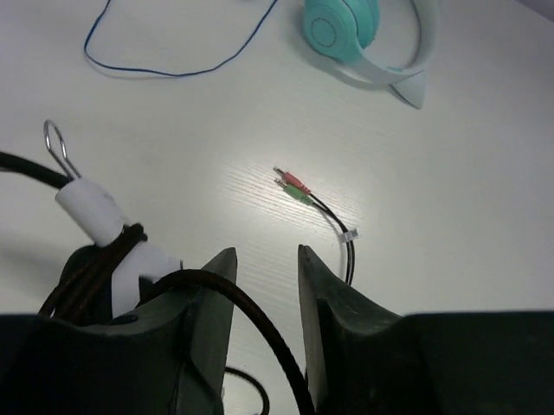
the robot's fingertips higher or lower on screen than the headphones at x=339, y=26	lower
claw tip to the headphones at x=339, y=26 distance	30.5 centimetres
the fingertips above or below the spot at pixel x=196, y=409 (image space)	above
